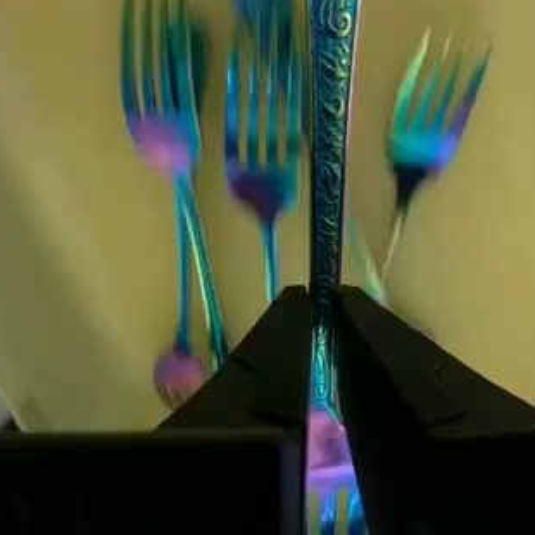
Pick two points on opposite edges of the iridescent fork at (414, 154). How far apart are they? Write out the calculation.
Actual size ≈ 2.0 cm
Opposite edges: (389, 145), (446, 166)
Size in pixels = √((446 - 389)² + (166 - 145)²) = 61 px
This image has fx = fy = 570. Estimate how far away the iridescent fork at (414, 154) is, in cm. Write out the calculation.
Distance from the camera = focal length × actual size / size in pixels = 570 × 2.0 / 61 = 18.7 cm
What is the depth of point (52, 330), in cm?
23.7
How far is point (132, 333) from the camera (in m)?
0.242
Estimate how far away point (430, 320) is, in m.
0.215
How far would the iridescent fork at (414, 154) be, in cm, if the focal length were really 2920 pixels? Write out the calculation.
Distance from the camera = focal length × actual size / size in pixels = 2920 × 2.0 / 61 = 95.7 cm
